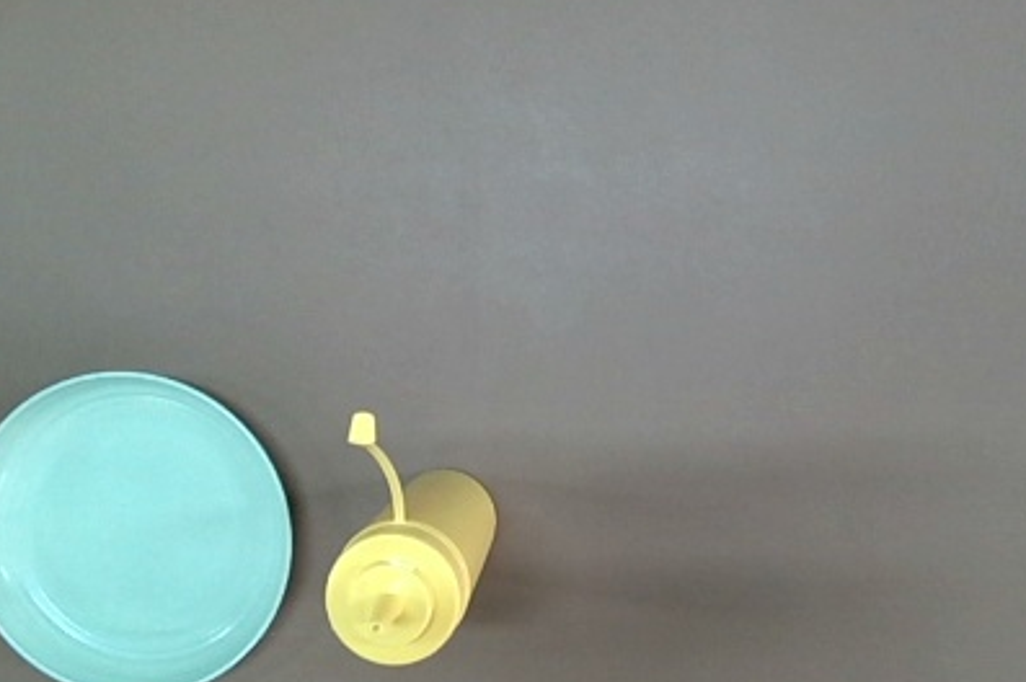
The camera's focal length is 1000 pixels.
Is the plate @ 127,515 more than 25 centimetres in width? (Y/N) N
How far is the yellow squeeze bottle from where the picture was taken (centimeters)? about 44.0 centimetres
